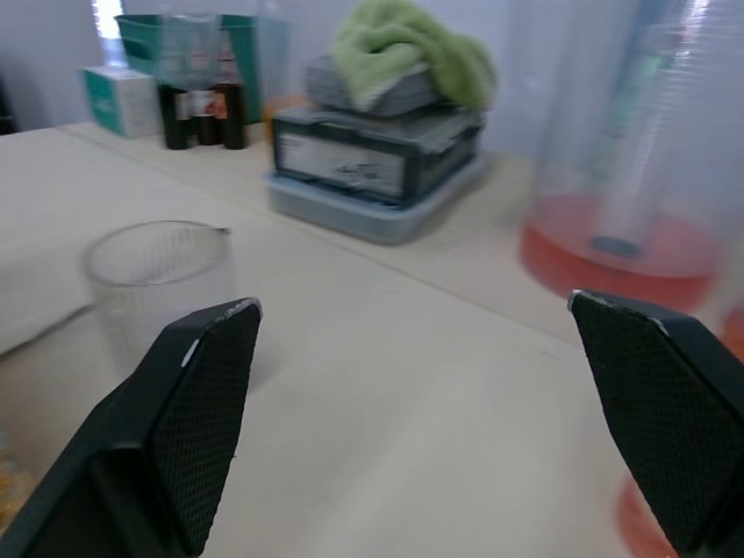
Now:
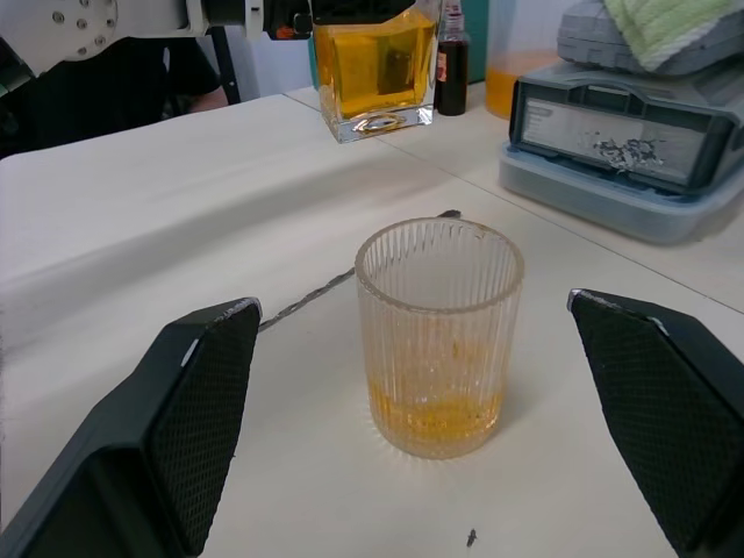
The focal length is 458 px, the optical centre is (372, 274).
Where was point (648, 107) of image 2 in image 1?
[364, 139]
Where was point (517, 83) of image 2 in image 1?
[273, 119]
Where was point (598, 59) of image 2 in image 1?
[334, 102]
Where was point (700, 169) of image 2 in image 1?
[407, 184]
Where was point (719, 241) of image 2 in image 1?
[431, 238]
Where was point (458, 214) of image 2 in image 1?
[227, 232]
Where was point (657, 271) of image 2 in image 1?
[385, 264]
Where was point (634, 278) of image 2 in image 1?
[367, 270]
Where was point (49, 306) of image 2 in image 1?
out of view
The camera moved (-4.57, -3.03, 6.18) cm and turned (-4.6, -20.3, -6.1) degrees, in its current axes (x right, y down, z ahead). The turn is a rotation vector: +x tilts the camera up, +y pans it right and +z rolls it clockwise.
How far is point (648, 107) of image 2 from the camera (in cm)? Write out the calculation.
In image 1: (364, 139)
Lens distortion: small
With the camera's turn undone = (364, 139) rotated by (4.6, 20.3, 6.1) degrees = (553, 96)
Shift in x = 553 - 648 = -95 px
Pixels from centre = 553 - 372 = 181 px
Depth = (focal length · move right - pixels from centre · move ahead) / shift = (458 · (-4.57) - 181 · 6.18) / (-95) = (-2093.06 - 1118.58) / (-95) = -3211.64 / (-95) = 33.8 cm
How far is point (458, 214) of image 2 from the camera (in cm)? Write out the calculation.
In image 1: (227, 232)
Lens distortion: small
With the camera's turn undone = (227, 232) rotated by (4.6, 20.3, 6.1) degrees = (400, 191)
Shift in x = 400 - 458 = -58 px
Pixels from centre = 400 - 372 = 28 px
Depth = (focal length · move right - pixels from centre · move ahead) / shift = (458 · (-4.57) - 28 · 6.18) / (-58) = (-2093.06 - 173.04) / (-58) = -2266.1 / (-58) = 39.1 cm
